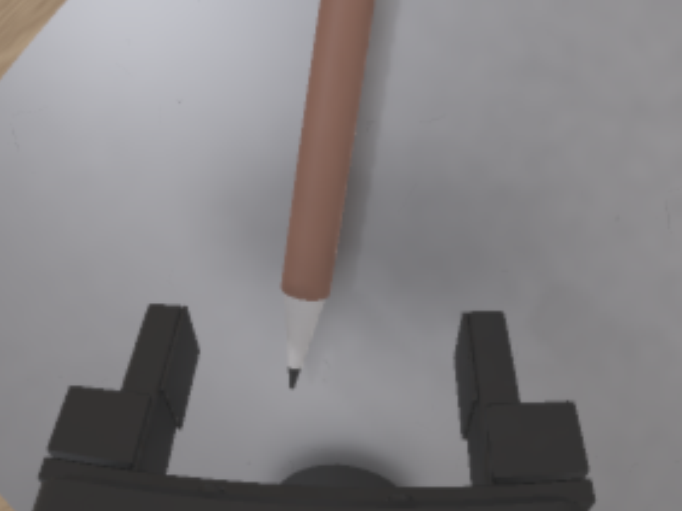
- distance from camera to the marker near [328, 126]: 0.167 metres
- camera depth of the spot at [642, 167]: 0.172 metres
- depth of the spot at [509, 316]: 0.193 metres
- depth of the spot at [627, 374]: 0.194 metres
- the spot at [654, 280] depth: 0.183 metres
